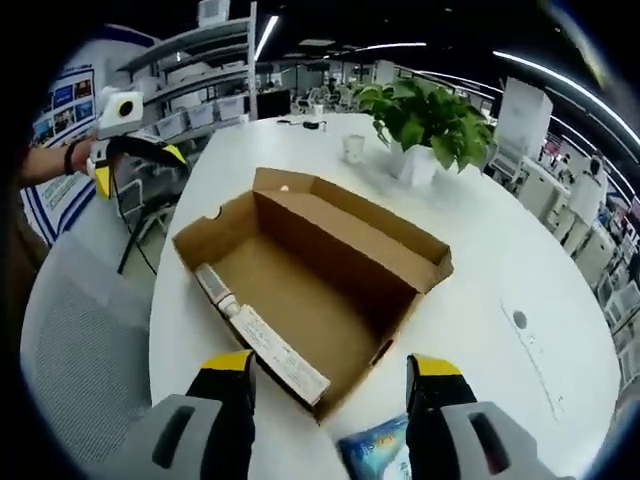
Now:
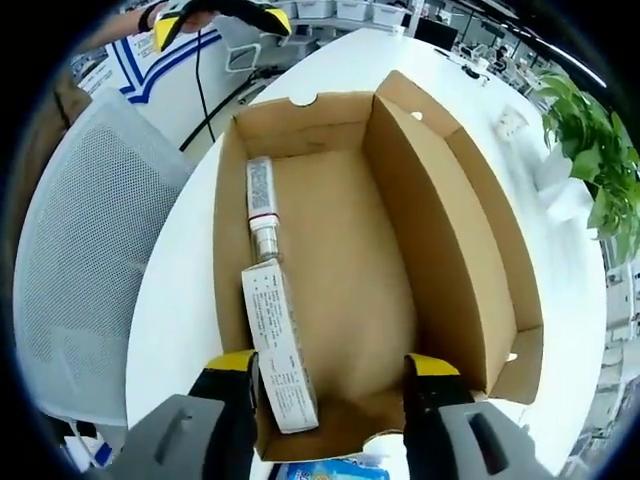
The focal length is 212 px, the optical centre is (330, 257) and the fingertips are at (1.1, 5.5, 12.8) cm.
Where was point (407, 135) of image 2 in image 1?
[285, 205]
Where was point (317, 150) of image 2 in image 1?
[234, 245]
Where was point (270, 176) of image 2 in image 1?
[215, 273]
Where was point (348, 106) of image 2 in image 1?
[241, 206]
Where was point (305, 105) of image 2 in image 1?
[216, 217]
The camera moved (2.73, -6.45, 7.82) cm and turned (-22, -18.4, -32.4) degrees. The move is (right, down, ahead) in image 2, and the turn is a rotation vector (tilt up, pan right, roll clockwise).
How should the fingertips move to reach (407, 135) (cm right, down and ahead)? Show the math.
Match in image 1: (285, 205)
Lens distortion: too large to triangulate
Depth by eye ≈ 15.6 cm
Right of the camera ≈ 6.8 cm
Down from the camera ≈ -10.9 cm
Offset = (right, down, depth) − fingertips = (6.8, -10.9, 15.6) − (1.1, 5.5, 12.8) = (5.7, -16.4, 2.8) cm
Between the fingers? no
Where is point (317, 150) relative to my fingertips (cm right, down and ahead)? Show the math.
Match in image 1: (234, 245)
Lens distortion: too large to triangulate
Depth by eye ≈ 23.8 cm
Right of the camera ≈ -1.6 cm
Down from the camera ≈ -13.3 cm
Offset = (right, down, depth) − fingertips = (-1.6, -13.3, 23.8) − (1.1, 5.5, 12.8) = (-2.7, -18.8, 11.0) cm
Between the fingers? no
